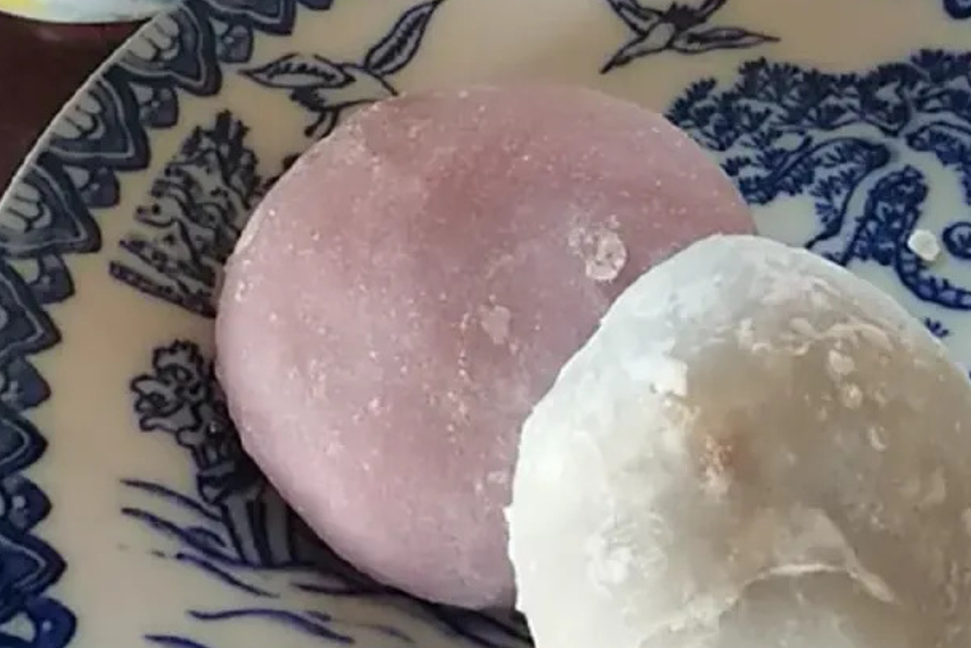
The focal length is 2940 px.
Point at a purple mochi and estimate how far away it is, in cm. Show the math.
Pixel: (445, 308)
Edge pixels: (297, 509), (598, 93)
Span in pixels = √((598 − 297)² + (509 − 93)²) = 513 px
True span ≈ 6.2 cm
Depth = focal length × true span / span in pixels = 2940 × 6.2 / 513 = 35.5 cm
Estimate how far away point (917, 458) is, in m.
0.320
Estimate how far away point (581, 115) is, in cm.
37.0
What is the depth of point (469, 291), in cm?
35.0
